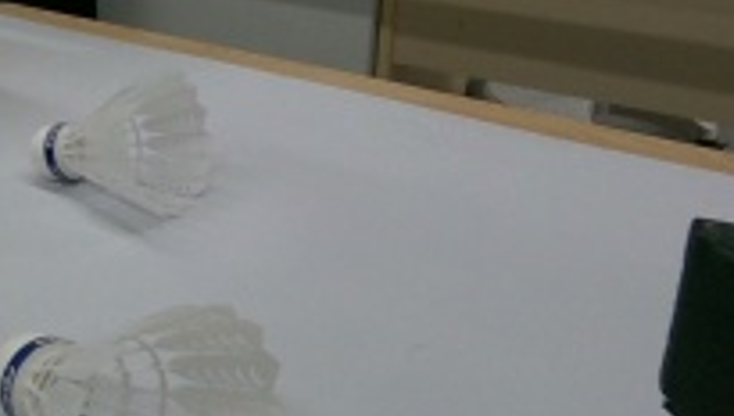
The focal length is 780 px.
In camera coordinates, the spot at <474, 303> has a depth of two hundred eighty-seven millimetres.
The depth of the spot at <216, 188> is three hundred fifty-three millimetres.
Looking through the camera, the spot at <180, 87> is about three hundred twenty-two millimetres away.
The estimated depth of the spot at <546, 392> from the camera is two hundred forty-six millimetres.
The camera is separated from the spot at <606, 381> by two hundred fifty-four millimetres.
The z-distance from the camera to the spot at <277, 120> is four hundred thirty-seven millimetres.
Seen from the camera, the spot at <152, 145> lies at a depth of three hundred nineteen millimetres.
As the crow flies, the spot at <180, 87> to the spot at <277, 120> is one hundred nineteen millimetres.
